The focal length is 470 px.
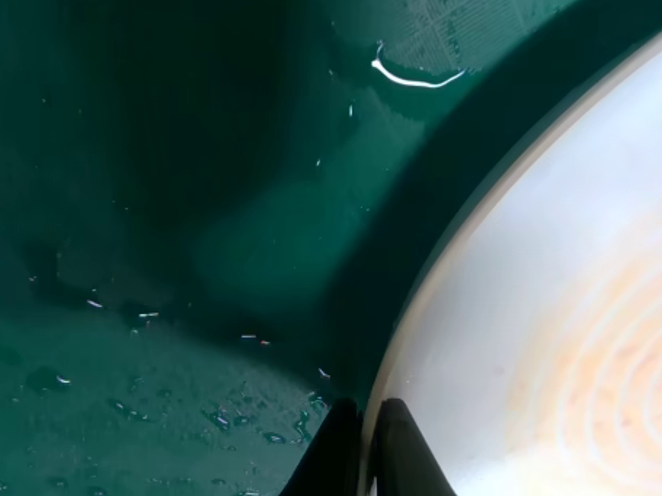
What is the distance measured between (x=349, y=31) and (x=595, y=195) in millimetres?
52

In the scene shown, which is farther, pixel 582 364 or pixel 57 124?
pixel 582 364

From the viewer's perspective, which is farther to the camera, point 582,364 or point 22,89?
point 582,364

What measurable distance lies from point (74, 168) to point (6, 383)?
47 mm

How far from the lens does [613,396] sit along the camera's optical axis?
10.3 cm

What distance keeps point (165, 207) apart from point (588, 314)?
3.30 inches

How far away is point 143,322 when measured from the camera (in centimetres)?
9.0

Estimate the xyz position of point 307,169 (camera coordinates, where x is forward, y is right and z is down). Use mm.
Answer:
(80, -4, -13)

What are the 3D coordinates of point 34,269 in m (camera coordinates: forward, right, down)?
(0.085, -0.051, 0.004)

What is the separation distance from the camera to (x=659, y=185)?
82 mm

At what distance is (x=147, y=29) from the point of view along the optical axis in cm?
7.0

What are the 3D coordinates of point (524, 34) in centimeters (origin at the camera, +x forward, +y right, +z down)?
(7.4, 3.1, -3.4)

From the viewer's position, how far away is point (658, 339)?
9.7cm

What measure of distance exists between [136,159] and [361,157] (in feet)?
0.119

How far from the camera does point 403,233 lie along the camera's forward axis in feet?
0.282

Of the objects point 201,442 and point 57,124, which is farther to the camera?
point 201,442

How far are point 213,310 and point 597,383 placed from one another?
84mm

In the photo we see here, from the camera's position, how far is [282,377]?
9.8 cm

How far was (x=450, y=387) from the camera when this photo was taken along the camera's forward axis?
9.7cm

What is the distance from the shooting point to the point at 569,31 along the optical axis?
0.074m

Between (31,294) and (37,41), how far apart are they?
0.139 ft
